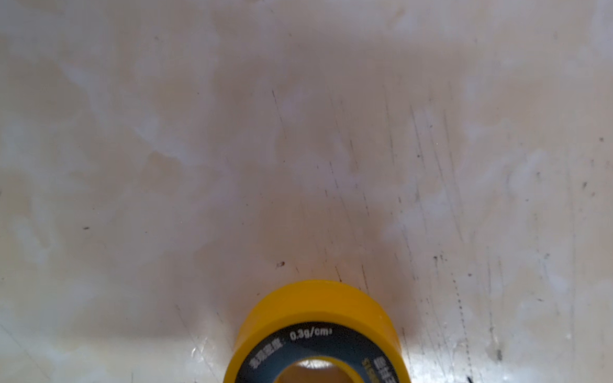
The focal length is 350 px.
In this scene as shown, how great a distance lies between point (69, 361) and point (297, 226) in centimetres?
8.5

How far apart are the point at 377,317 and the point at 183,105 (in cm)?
7.9

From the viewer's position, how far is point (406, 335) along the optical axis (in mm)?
109

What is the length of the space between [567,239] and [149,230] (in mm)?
126

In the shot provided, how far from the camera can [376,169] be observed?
0.10 m

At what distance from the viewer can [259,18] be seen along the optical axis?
9.9cm

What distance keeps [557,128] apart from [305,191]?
0.07 metres

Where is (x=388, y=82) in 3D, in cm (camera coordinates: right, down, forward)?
(2.3, -2.8, 10.1)

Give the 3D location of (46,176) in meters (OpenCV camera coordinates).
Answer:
(-0.077, -0.004, 0.106)

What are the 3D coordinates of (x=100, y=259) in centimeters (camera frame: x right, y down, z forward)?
(-6.3, 2.0, 10.8)

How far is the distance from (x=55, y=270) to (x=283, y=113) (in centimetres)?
8.4

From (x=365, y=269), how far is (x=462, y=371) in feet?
0.15

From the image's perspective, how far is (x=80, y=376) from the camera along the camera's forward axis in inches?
4.44

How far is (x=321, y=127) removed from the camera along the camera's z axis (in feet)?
0.34

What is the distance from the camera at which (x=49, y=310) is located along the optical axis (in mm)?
110

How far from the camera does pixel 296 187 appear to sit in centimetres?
10.4

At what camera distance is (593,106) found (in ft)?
0.33

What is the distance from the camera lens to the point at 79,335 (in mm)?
111
